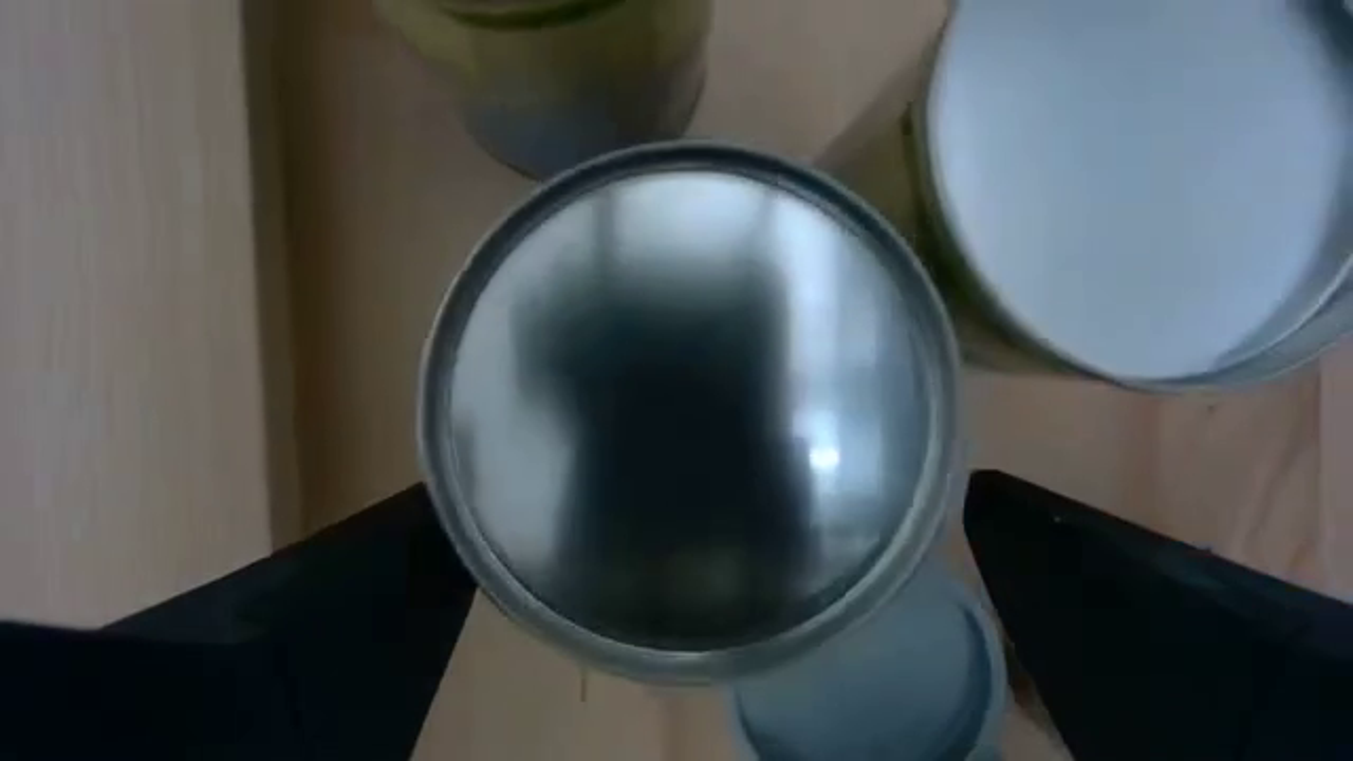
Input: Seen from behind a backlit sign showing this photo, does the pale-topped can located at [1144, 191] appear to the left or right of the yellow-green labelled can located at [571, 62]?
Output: left
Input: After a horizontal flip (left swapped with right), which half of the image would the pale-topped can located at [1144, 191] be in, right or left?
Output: left
